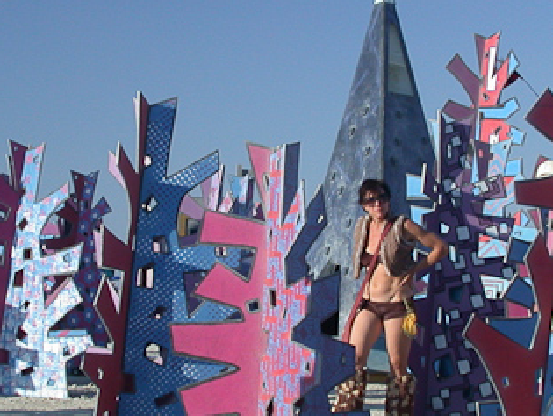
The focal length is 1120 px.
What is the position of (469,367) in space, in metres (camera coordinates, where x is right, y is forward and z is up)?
(1.33, 7.65, -1.10)

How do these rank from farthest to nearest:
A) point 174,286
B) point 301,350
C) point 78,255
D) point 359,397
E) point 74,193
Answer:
point 74,193 → point 78,255 → point 174,286 → point 359,397 → point 301,350

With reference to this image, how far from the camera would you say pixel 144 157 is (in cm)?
743

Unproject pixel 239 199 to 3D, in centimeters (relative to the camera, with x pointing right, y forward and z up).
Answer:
(-41, 1248, 10)

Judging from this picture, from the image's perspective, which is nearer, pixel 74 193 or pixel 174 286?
pixel 174 286

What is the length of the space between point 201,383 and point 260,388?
277mm

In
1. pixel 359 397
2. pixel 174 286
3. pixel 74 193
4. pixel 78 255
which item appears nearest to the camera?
pixel 359 397

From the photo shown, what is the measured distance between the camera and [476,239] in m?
7.95

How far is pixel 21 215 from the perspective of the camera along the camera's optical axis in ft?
31.2

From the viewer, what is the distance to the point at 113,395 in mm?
7125

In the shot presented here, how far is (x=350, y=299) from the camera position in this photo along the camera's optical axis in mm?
10162

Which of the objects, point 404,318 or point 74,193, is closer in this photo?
point 404,318

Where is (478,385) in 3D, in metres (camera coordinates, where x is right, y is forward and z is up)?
(1.39, 7.67, -1.22)

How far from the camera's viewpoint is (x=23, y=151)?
1026 centimetres

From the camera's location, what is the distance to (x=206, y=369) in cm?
748

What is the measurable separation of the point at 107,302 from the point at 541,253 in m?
3.19

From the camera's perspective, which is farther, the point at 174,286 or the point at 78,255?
the point at 78,255

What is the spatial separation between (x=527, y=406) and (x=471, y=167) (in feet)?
11.9

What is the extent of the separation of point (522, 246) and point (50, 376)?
4004 mm

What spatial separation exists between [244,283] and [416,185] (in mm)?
3762

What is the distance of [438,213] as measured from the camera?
26.1ft

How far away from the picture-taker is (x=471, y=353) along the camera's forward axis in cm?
769

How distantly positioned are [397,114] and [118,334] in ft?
14.2
